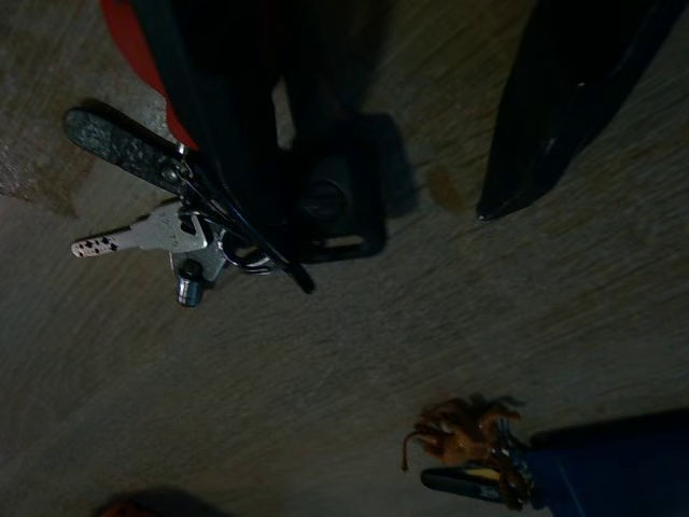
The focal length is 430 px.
What's the depth of point (666, 255) in this frame? Tell me briefly.

Estimated at 121 millimetres.

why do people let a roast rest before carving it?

resting helps the meat hold on to its juices when it's cut.

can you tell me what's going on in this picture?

it's a dim view of a wooden-looking surface with a bunch of keys by a dark gripper, an orange-brown figure-like item and part of something blue at the lower right.

depth of the black fob @ (121, 148)
Tell me briefly.

117 millimetres or so.

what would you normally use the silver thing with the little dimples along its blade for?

it's normally used to open a lock.

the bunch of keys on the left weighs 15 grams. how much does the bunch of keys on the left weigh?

15 grams

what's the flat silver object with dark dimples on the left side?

a metal key

